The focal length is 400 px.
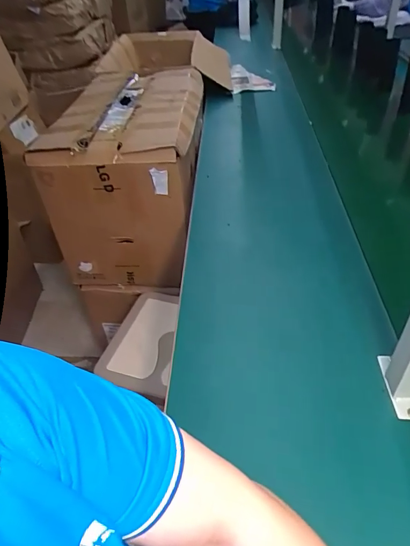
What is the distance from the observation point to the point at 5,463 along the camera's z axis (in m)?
0.205

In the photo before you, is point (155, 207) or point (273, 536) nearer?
point (273, 536)

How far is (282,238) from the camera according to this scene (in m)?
0.866

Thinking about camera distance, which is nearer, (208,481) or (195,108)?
(208,481)

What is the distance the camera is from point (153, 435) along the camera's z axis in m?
0.288

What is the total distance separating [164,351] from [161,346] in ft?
0.055

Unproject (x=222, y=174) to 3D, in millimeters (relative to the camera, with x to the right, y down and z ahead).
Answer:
(48, -270, 1086)

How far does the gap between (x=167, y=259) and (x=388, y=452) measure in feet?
2.457

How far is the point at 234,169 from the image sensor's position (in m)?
1.085

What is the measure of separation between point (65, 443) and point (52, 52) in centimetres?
269.8

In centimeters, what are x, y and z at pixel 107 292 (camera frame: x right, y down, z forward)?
(-30.2, 6.1, 123.7)

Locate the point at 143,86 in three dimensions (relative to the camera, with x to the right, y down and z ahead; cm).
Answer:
(-20.4, -61.9, 132.3)

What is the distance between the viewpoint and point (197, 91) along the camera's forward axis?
1262 millimetres

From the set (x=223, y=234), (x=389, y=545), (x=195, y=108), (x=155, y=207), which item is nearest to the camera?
(x=389, y=545)

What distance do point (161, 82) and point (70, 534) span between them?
1.320 meters

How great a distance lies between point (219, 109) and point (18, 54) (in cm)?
158.6

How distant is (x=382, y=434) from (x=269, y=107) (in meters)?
1.233

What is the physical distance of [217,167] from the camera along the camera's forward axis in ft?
3.685

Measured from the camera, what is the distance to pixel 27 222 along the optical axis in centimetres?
177.4

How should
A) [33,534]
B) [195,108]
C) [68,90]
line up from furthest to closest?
[68,90] > [195,108] > [33,534]

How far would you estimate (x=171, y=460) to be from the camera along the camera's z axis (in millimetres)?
293

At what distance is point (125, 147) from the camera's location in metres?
0.936

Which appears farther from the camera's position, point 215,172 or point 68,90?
point 68,90
